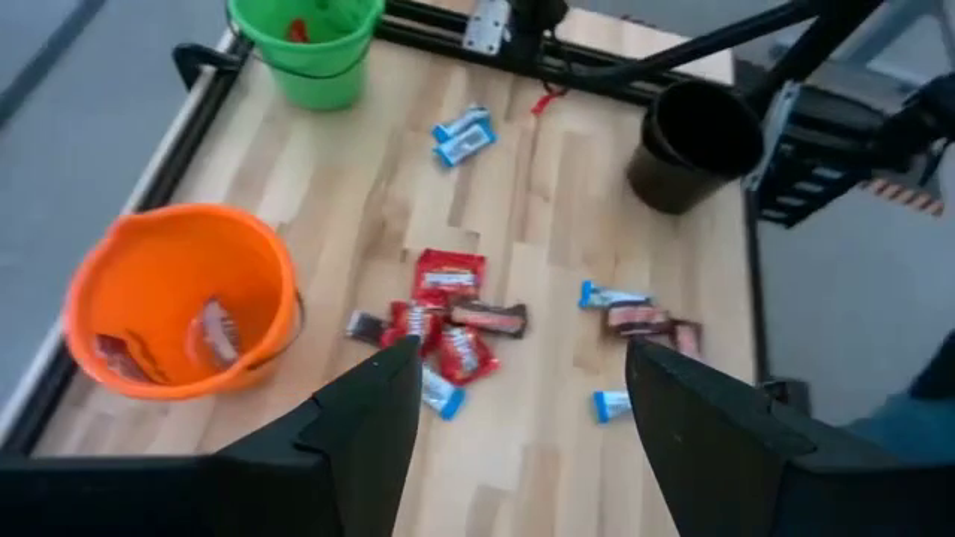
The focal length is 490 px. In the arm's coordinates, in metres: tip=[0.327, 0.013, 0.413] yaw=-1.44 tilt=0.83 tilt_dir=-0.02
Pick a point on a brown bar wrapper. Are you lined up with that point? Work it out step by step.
Brown bar wrapper: at (496, 319)
Where the gripper would land, going straight down: (424, 479)
Offset right in the picture ≈ 0.069 m
Offset up in the picture ≈ 0.164 m
Picture right, in the arm's axes = (cos(yaw), sin(yaw)) = (cos(-1.44), sin(-1.44)) = (0.130, -0.991)
Picture up, in the arm's axes = (-sin(yaw), cos(yaw)) = (0.991, 0.130)
Move = offset right × picture right + offset up × picture up = 0.069 × (0.130, -0.991) + 0.164 × (0.991, 0.130) = (0.171, -0.047) m
Target = tip + move = (0.327, 0.013) + (0.171, -0.047) = (0.498, -0.034) m
Distance to move = √(0.171² + (-0.047)²) = 0.177 m
Lined up (within 0.02 m)? 0.177 ≥ 0.02, so no
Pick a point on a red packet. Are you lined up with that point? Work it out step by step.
Red packet: at (466, 358)
Where the gripper would land, going straight down: (424, 479)
Offset right in the picture ≈ 0.037 m
Offset up in the picture ≈ 0.118 m
Picture right, in the arm's axes = (cos(yaw), sin(yaw)) = (cos(-1.44), sin(-1.44)) = (0.130, -0.991)
Picture up, in the arm's axes = (-sin(yaw), cos(yaw)) = (0.991, 0.130)
Move = offset right × picture right + offset up × picture up = 0.037 × (0.130, -0.991) + 0.118 × (0.991, 0.130) = (0.122, -0.021) m
Target = tip + move = (0.327, 0.013) + (0.122, -0.021) = (0.449, -0.008) m
Distance to move = √(0.122² + (-0.021)²) = 0.124 m
Lined up (within 0.02 m)? 0.124 ≥ 0.02, so no
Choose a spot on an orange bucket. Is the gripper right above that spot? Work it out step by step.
Orange bucket: at (190, 255)
Where the gripper would land, going straight down: (424, 479)
Offset right in the picture ≈ -0.235 m
Offset up in the picture ≈ 0.185 m
Picture right, in the arm's axes = (cos(yaw), sin(yaw)) = (cos(-1.44), sin(-1.44)) = (0.130, -0.991)
Picture up, in the arm's axes = (-sin(yaw), cos(yaw)) = (0.991, 0.130)
Move = offset right × picture right + offset up × picture up = -0.235 × (0.130, -0.991) + 0.185 × (0.991, 0.130) = (0.153, 0.257) m
Target = tip + move = (0.327, 0.013) + (0.153, 0.257) = (0.480, 0.270) m
Distance to move = √(0.153² + 0.257²) = 0.299 m
Lined up (within 0.02 m)? 0.299 ≥ 0.02, so no
